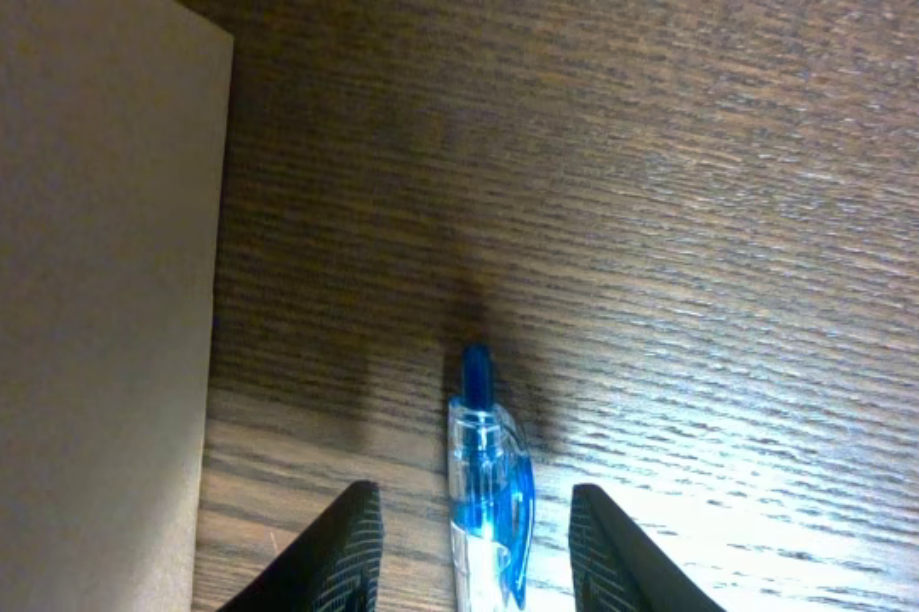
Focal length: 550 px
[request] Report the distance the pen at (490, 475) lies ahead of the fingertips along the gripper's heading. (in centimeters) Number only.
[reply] 0.9
